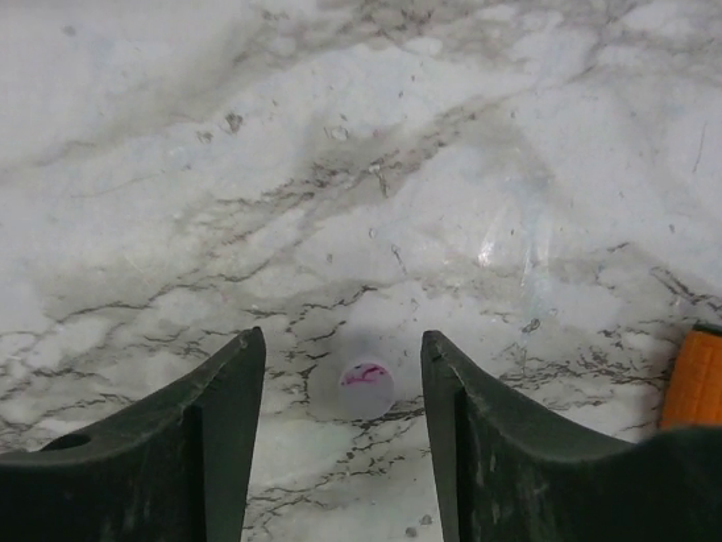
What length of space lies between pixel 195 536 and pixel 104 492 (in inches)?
1.43

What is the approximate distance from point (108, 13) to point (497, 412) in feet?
0.684

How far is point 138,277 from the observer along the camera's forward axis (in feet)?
0.649

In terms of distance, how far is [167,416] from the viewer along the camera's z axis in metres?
0.087

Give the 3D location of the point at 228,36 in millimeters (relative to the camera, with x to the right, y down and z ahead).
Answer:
(-51, -91, 200)

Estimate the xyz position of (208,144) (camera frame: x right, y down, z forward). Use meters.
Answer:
(-0.059, -0.049, 0.199)

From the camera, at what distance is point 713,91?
194 mm

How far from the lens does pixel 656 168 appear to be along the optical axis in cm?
19.4

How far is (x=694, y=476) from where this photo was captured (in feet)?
0.108

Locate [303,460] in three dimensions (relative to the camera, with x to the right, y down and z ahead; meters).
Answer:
(-0.022, 0.072, 0.196)

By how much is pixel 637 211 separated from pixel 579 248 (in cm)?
2.6

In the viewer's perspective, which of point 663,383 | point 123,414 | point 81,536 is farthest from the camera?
point 663,383

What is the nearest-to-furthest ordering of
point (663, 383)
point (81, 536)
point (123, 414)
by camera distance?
point (81, 536), point (123, 414), point (663, 383)

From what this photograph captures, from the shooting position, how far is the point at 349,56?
19.8 cm

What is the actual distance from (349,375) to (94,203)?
0.393ft

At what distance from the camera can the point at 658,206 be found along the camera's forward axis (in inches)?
7.62

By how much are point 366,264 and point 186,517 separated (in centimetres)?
12.4

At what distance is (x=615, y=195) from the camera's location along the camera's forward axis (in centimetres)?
19.4

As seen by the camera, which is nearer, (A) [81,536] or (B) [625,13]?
(A) [81,536]

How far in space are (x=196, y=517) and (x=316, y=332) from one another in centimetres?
10.9

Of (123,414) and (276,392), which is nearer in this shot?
(123,414)

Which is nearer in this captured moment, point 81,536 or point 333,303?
point 81,536

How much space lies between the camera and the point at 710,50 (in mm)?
194
